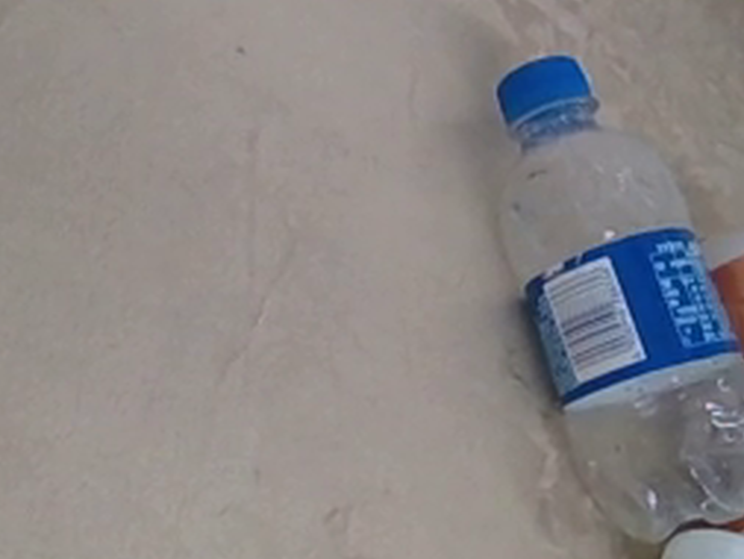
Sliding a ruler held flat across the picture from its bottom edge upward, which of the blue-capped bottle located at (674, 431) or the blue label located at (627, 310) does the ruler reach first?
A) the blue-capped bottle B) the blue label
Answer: A
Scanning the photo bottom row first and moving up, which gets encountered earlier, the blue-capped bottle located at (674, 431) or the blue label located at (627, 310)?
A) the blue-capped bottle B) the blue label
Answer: A
